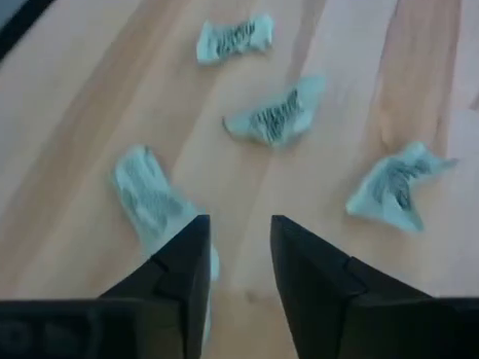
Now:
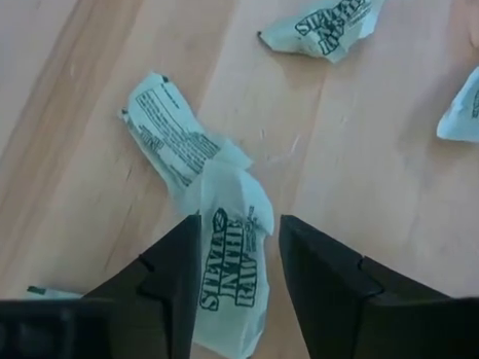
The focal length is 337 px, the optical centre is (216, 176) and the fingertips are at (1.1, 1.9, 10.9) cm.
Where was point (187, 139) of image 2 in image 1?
[158, 200]
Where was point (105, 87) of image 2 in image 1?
[101, 152]
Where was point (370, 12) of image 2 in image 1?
[304, 113]
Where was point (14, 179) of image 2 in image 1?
[20, 221]
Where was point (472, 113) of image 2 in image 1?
[373, 196]
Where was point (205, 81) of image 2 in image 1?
[178, 155]
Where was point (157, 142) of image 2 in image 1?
[135, 200]
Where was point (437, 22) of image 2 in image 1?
[358, 123]
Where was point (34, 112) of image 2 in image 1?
[43, 167]
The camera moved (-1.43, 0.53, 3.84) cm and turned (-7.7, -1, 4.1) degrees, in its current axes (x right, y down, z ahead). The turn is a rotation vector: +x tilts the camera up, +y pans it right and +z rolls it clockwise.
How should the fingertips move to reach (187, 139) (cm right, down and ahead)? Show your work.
In image 1: (158, 200)
Lens distortion: small
Corrected for the turn = (158, 200) rotated by (7.7, 1, -4.1) degrees = (164, 159)
Parallax in x = 164 - 187 = -23 px
Pixels from centre = 164 - 216 = -52 px
Depth = (focal length · move right - pixels from centre · move ahead) / parallax = (337 · (-1.43) - (-52) · 3.84) / (-23) = (-481.91 - (-199.68)) / (-23) = -282.23 / (-23) = 12.3 cm
Right of the camera = (x - centre x) · depth / focal length = (187 - 216) · 12.3 / 337 = -1.1 cm
Down from the camera = (y - centre y) · depth / focal length = (139 - 176) · 12.3 / 337 = -1.4 cm
Offset = (right, down, depth) - fingertips = (-1.1, -1.4, 12.3) - (1.1, 1.9, 10.9) = (-2.2, -3.3, 1.4) cm
Is that point where the fingertips would close? no
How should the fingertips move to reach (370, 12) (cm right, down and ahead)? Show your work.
In image 1: (304, 113)
Lens distortion: small
Corrected for the turn = (304, 113) rotated by (7.7, 1, -4.1) degrees = (307, 58)
Parallax in x = 307 - 370 = -63 px
Pixels from centre = 307 - 216 = 91 px
Depth = (focal length · move right - pixels from centre · move ahead) / parallax = (337 · (-1.43) - 91 · 3.84) / (-63) = (-481.91 - 349.44) / (-63) = -831.35 / (-63) = 13.2 cm
Right of the camera = (x - centre x) · depth / focal length = (370 - 216) · 13.2 / 337 = 6.0 cm
Down from the camera = (y - centre y) · depth / focal length = (12 - 176) · 13.2 / 337 = -6.4 cm
Offset = (right, down, depth) - fingertips = (6.0, -6.4, 13.2) - (1.1, 1.9, 10.9) = (4.9, -8.3, 2.3) cm
Is that point where the fingertips would close? no
